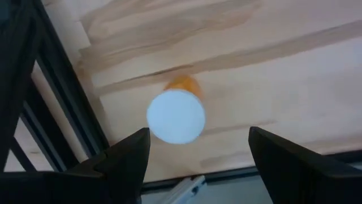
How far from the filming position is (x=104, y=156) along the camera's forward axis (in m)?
0.069

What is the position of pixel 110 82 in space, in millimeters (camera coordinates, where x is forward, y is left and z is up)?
(206, 82, 23)

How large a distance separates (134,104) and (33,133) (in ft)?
0.420

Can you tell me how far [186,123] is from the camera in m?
0.144

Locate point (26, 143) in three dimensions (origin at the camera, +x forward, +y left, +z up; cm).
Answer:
(23.9, 20.7, -5.2)

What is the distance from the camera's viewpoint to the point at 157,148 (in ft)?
0.769

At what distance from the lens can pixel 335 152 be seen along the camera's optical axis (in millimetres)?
217

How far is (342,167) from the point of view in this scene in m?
0.060

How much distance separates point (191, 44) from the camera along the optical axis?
0.184m

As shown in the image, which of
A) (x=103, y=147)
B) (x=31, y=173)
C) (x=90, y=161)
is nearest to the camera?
(x=31, y=173)

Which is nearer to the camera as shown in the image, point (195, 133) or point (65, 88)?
point (195, 133)

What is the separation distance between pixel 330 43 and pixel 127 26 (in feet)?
0.648

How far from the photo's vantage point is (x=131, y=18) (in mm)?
179

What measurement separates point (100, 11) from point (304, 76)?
216 millimetres

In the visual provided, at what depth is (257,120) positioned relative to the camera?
20.9 centimetres

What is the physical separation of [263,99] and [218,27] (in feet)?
0.293

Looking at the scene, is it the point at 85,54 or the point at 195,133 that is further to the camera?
the point at 85,54
